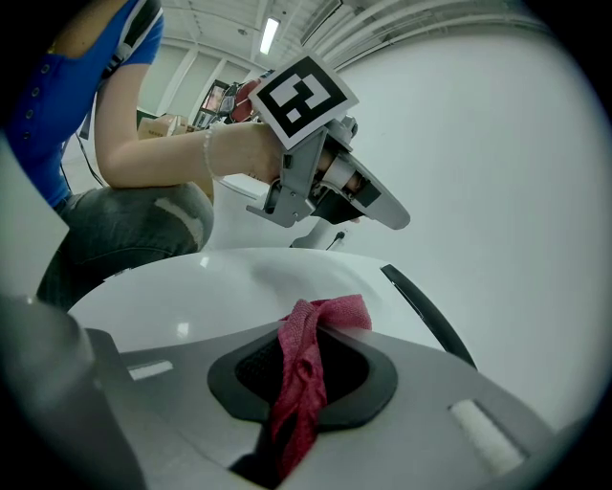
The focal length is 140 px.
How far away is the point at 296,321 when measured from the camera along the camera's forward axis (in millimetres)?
92

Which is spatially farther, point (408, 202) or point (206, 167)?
point (408, 202)

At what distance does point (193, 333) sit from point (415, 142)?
0.936m

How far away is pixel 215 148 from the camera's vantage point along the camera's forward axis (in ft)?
0.373

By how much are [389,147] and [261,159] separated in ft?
2.721

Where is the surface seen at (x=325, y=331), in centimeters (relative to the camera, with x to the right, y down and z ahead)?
(1.2, 5.3, 8.3)

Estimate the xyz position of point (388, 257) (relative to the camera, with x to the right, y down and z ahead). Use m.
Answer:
(0.328, 0.038, 0.527)

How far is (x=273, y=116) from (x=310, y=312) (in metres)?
0.152

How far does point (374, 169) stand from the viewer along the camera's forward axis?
67.4cm

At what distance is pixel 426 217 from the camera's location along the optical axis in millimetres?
434

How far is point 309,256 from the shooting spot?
9.37 inches

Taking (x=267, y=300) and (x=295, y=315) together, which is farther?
(x=267, y=300)

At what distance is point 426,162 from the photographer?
44.8cm

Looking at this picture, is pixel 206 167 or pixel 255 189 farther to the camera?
pixel 255 189

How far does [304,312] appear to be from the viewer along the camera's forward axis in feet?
0.318

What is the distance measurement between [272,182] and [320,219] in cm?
80.6

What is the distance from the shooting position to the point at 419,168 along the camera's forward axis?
47.5 cm

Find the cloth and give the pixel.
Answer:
(304, 384)
